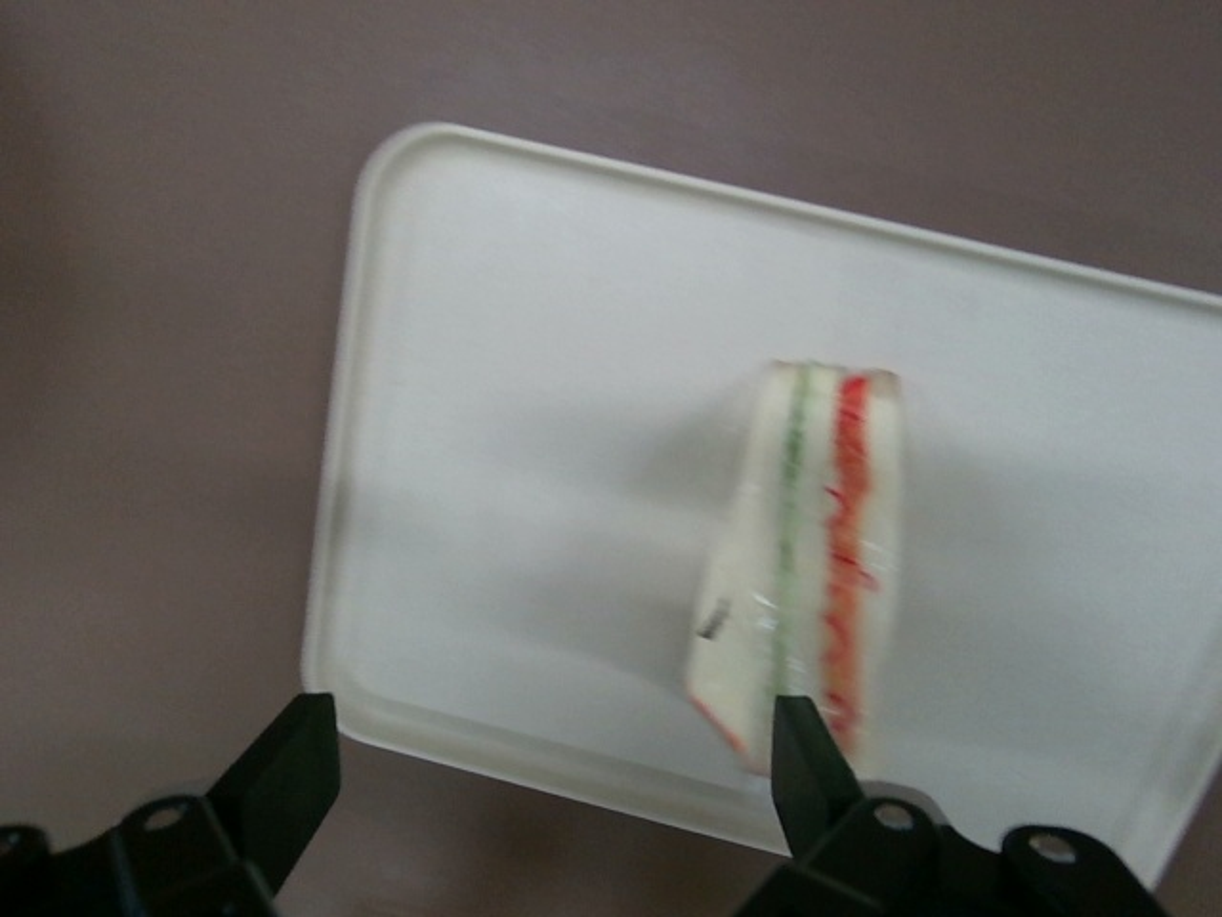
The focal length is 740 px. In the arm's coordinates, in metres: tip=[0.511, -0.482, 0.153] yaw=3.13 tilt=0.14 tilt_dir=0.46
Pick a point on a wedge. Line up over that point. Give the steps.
Wedge: at (812, 566)
Where the gripper would land: (628, 514)
Gap right in the image ≈ 0.069 m
Gap up in the image ≈ -0.005 m
Image right, in the arm's axes = (cos(yaw), sin(yaw)) = (cos(3.13), sin(3.13)) = (-1.000, 0.012)
Image up, in the arm's axes = (-sin(yaw), cos(yaw)) = (-0.012, -1.000)
Move = gap right × image right + gap up × image up = 0.069 × (-1.000, 0.012) + (-0.005) × (-0.012, -1.000) = (-0.069, 0.006) m
Goal = tip + move = (0.511, -0.482) + (-0.069, 0.006) = (0.442, -0.476) m
Length of the move = √((-0.069)² + 0.006²) = 0.069 m
Lined up to begin with (within 0.02 m)? 0.069 ≥ 0.02, so no
